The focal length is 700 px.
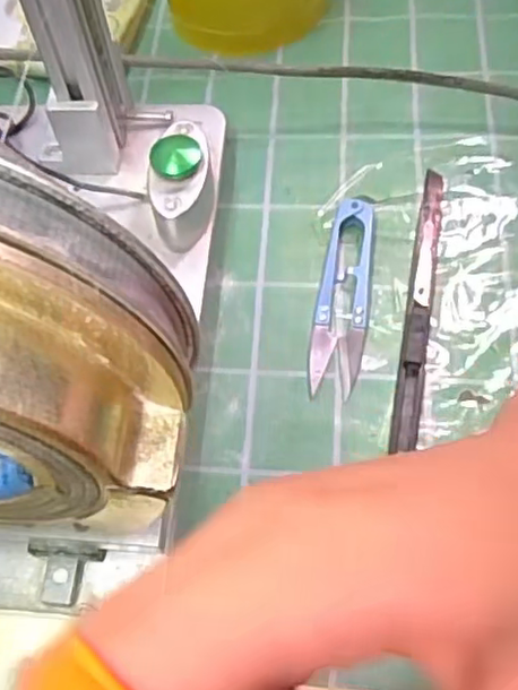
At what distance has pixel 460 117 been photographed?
390 mm

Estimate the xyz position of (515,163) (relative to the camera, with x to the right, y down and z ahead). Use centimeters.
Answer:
(13.1, -9.3, 37.4)

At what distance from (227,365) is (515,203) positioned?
165 millimetres

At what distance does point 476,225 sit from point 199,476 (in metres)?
0.18

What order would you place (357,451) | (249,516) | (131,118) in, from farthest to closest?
(131,118), (357,451), (249,516)

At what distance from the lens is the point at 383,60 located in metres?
0.42

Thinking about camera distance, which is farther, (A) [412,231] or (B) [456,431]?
(A) [412,231]

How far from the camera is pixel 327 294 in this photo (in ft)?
1.10

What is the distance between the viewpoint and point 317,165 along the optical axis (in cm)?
38.3

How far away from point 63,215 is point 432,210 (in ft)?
0.86

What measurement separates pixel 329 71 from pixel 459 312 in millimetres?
147

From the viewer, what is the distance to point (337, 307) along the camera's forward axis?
334mm

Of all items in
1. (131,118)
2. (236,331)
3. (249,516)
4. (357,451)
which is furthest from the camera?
(131,118)

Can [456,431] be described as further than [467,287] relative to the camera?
No

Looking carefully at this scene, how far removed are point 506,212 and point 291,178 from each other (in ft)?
0.36

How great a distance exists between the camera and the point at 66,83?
0.32m

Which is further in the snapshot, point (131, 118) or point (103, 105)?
point (131, 118)

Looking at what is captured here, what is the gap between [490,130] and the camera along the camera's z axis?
15.16 inches

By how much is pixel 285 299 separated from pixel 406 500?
0.23m

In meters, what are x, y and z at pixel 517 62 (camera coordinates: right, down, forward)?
(0.143, -0.156, 0.406)

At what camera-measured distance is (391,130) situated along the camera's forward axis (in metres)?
0.39

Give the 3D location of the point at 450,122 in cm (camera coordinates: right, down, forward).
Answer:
(10.3, -11.9, 39.0)

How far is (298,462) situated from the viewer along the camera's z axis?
296 mm
